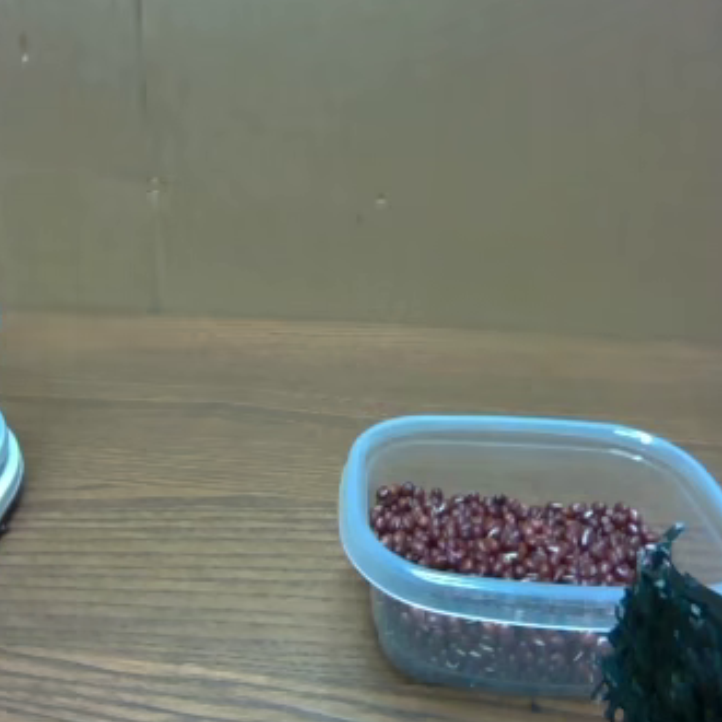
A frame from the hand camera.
How far laterally do the gripper fingers have to travel to be aligned with the container located at (x=478, y=633)? right by 72 mm
What advance is still needed to bring the fingertips level with the container located at (x=478, y=633)? 121 mm
